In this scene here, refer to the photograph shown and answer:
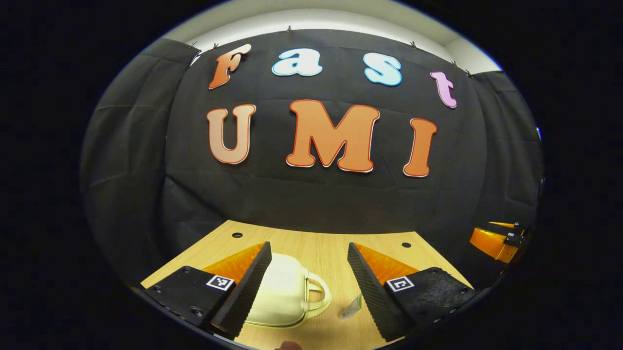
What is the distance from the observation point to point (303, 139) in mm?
642

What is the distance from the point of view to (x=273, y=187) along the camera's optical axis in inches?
28.92

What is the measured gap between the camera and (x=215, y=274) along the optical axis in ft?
0.224

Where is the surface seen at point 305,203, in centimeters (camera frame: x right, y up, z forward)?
(-2.3, -13.8, 74.9)

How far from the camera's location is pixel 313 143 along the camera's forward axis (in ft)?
2.123

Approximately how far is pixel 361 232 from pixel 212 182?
89.9 cm

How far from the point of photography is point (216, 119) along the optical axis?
640 mm

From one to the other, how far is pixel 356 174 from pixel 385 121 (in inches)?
12.18

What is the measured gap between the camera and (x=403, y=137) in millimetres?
596

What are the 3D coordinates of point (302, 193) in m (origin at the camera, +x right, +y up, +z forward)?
(-0.041, -0.082, 0.732)

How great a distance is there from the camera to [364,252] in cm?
12.7

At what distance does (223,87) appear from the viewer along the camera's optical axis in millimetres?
585

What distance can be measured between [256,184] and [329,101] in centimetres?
55.4

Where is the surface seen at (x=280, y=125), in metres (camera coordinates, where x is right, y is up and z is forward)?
(-0.130, 0.263, 0.630)

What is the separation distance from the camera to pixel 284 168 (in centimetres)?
69.7

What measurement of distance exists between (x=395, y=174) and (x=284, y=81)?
2.316 ft

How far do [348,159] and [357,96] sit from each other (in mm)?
326

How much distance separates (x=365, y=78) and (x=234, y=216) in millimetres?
1073
